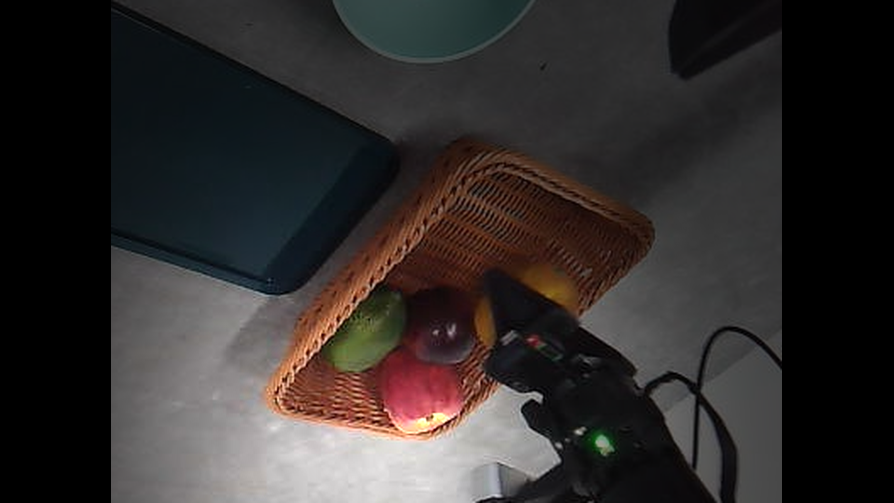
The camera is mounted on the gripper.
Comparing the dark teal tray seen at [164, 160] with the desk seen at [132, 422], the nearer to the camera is the dark teal tray.
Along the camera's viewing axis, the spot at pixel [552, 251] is 63.0 centimeters out.
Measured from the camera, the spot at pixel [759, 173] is 65.4 centimeters away.
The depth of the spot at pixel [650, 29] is 51.9 centimeters.
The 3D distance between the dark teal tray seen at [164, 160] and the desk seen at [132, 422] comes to 29.7 centimeters.
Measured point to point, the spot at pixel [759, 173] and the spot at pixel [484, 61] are 28.4 centimeters apart.
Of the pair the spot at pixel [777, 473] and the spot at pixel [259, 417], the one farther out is the spot at pixel [777, 473].
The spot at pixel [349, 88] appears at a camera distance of 48.4 centimeters.
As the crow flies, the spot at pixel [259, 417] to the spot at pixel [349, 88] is 36.3 centimeters.
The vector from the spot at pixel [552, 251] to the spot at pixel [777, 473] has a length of 102.0 centimeters.
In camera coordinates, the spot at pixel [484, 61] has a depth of 50.0 centimeters.
